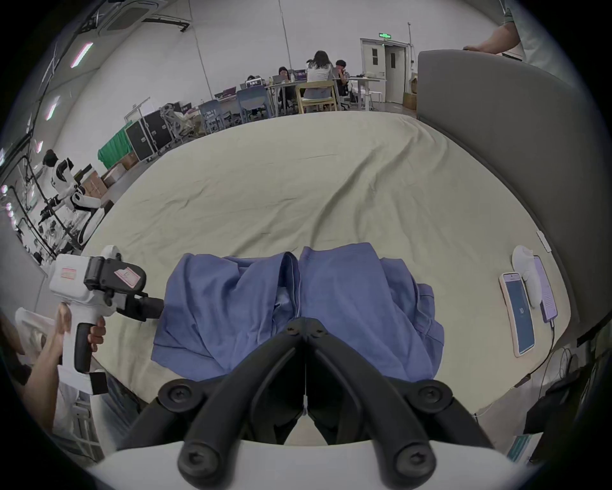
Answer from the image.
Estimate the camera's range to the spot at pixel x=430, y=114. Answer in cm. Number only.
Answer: 72.7
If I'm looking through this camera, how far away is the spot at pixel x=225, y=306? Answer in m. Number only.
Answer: 0.210
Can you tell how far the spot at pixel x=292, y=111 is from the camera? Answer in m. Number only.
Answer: 3.497
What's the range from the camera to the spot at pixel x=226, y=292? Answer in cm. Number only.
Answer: 22.1
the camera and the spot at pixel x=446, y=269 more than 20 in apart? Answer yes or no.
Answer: no
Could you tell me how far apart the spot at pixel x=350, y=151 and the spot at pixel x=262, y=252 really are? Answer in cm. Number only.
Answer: 43.8
